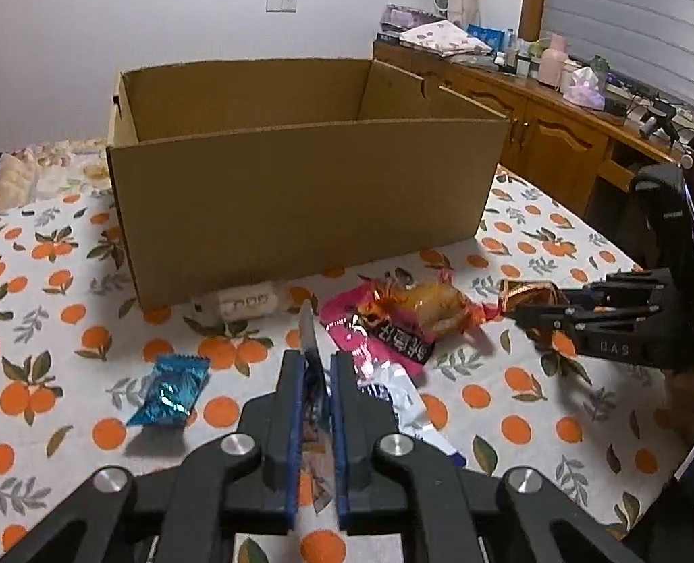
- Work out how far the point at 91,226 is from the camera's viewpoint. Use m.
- 0.335 m
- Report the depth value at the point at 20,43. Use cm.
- 123.0 cm
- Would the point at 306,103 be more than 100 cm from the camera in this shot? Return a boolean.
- false
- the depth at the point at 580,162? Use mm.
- 1264 mm
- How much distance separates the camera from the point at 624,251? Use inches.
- 58.4 in
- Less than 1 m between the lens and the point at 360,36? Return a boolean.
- false
